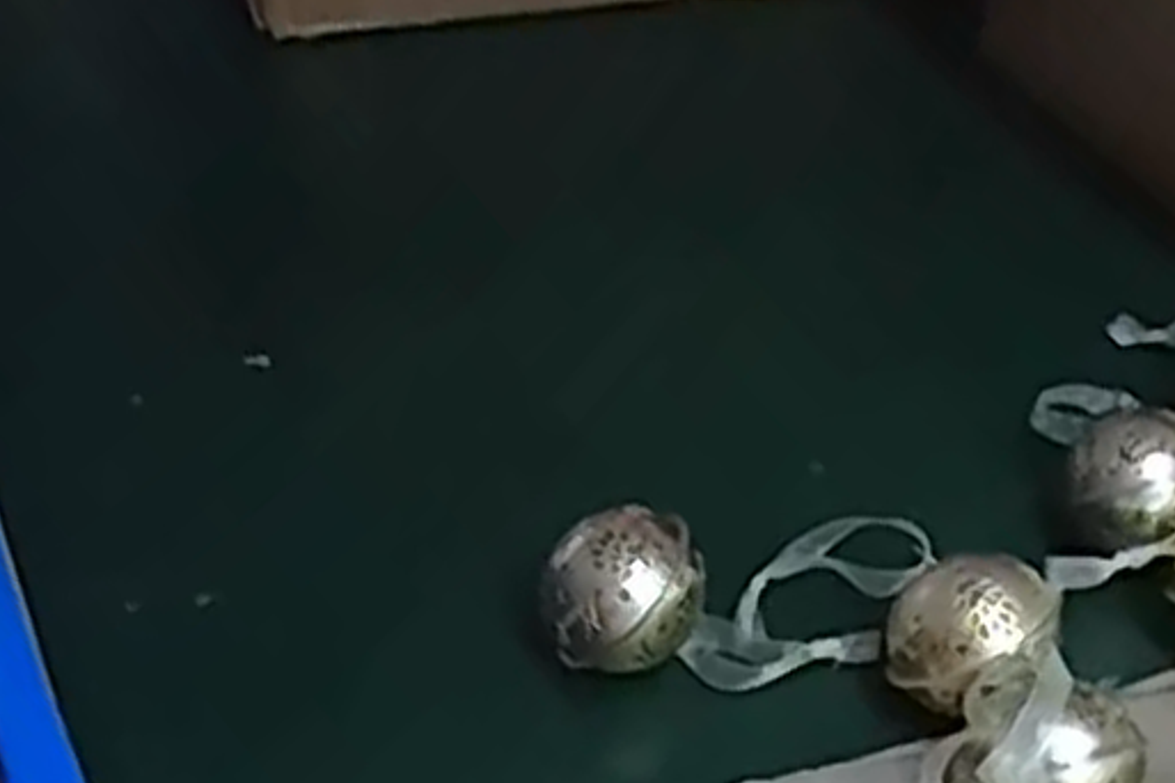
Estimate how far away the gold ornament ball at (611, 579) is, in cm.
53.5
